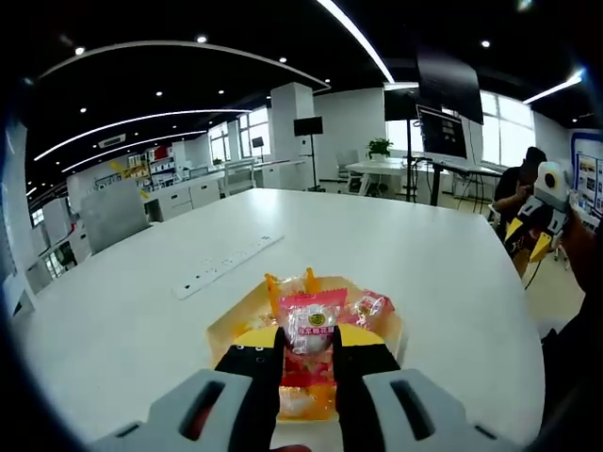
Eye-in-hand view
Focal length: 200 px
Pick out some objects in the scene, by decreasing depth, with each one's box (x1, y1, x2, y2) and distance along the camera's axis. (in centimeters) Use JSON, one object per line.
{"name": "black monitor", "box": [294, 117, 323, 137], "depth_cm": 354.5}
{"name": "gray office chair", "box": [336, 150, 362, 193], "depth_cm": 341.8}
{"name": "white cabinet", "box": [262, 165, 282, 188], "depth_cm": 300.8}
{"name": "gray office chair", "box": [224, 159, 256, 197], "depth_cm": 253.0}
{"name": "green potted plant", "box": [367, 137, 393, 162], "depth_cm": 251.1}
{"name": "white cabinet", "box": [189, 181, 220, 209], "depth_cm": 209.0}
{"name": "white desk", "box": [346, 157, 434, 196], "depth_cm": 193.4}
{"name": "white cabinet", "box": [158, 188, 192, 221], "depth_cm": 183.8}
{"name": "black monitor", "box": [384, 89, 417, 121], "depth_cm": 146.2}
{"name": "black monitor", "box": [416, 105, 467, 159], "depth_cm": 68.6}
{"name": "white power strip", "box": [172, 235, 284, 300], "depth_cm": 36.2}
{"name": "wooden tray", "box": [206, 277, 402, 423], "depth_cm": 19.5}

